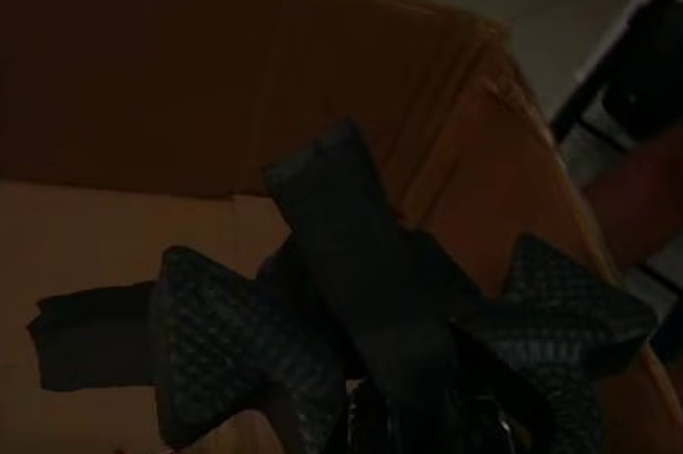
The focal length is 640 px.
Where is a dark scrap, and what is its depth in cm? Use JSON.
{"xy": [82, 340], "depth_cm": 13.9}
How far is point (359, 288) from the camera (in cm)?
10.9
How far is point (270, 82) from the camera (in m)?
0.38
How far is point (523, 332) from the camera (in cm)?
11.5
